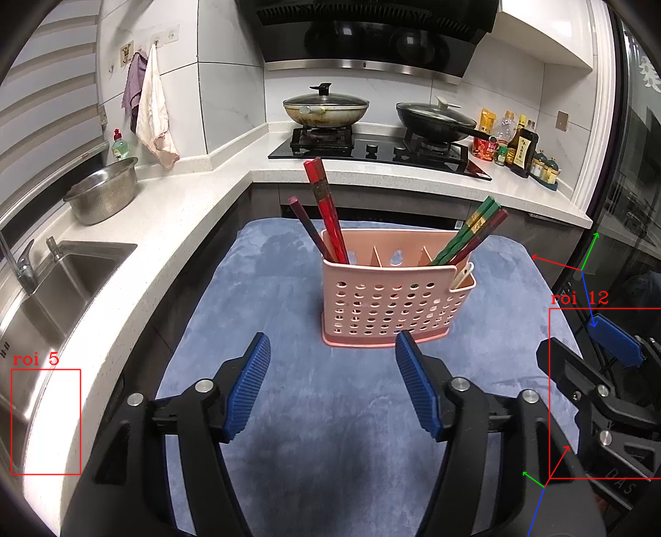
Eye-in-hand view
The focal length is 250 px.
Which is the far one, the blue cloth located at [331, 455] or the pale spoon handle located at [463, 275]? the pale spoon handle
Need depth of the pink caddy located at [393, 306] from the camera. 0.275 metres
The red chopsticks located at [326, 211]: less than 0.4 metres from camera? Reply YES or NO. YES
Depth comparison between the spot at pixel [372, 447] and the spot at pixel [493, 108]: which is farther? the spot at pixel [493, 108]
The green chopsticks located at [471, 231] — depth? 0.218 metres
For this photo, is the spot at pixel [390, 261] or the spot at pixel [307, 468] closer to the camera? the spot at pixel [307, 468]
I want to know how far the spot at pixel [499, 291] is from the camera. 0.404 metres
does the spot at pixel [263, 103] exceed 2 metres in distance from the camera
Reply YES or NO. NO
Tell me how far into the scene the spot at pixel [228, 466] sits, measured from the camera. 0.202 metres
